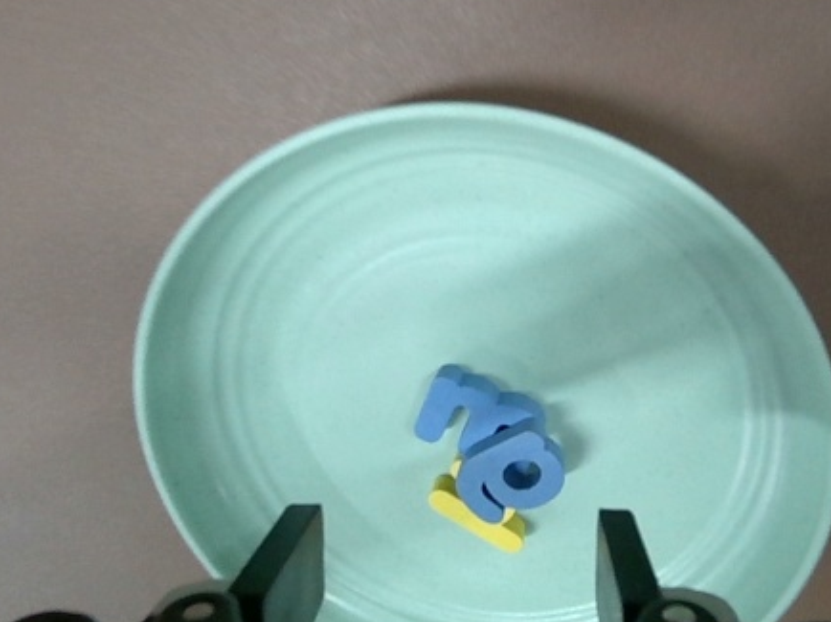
(1) Do you know how far the fingertips are from the pale mint-green round plate at (270, 314)?
Solution: About 4 inches.
(2) Do you know how far the fingertips are from the small yellow foam letter at (470, 521)?
Solution: About 3 inches.
